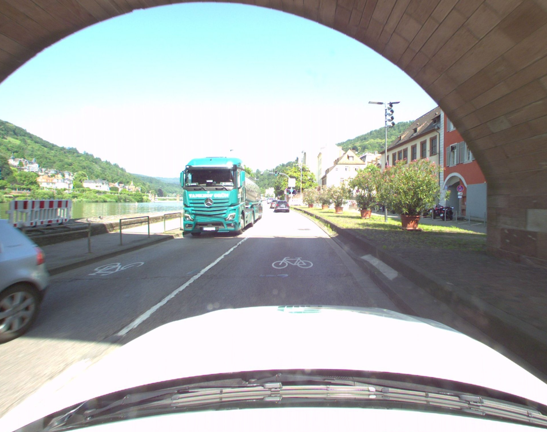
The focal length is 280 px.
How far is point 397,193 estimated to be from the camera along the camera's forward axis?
1112 centimetres

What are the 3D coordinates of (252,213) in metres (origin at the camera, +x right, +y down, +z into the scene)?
(-1.21, -0.16, 16.63)

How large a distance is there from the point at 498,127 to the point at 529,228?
179cm

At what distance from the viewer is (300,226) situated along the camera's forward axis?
1679 cm

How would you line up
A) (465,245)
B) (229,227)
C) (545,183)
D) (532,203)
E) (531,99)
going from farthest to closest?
(229,227)
(465,245)
(532,203)
(545,183)
(531,99)

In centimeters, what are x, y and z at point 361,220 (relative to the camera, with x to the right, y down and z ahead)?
(507, 26, 1558)

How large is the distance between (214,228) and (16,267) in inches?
355

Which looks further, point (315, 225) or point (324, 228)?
point (315, 225)

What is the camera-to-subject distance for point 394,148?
139 feet

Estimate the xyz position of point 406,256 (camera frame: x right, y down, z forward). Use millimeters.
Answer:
(2676, 789, 5385)

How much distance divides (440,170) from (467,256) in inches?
260

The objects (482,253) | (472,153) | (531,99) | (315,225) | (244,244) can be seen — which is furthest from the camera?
(315,225)

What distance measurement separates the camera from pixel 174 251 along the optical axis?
9.49m

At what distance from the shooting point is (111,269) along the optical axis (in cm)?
727

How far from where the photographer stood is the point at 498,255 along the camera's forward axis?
16.8ft

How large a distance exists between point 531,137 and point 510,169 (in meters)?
0.86

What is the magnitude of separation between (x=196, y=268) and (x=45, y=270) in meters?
3.23

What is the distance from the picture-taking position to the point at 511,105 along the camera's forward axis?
3854 millimetres

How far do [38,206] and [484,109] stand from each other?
12471mm

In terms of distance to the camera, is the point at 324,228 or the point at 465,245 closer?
the point at 465,245

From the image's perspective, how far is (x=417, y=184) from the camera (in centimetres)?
1065

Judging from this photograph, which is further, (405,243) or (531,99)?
(405,243)

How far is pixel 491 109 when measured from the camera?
4229 millimetres
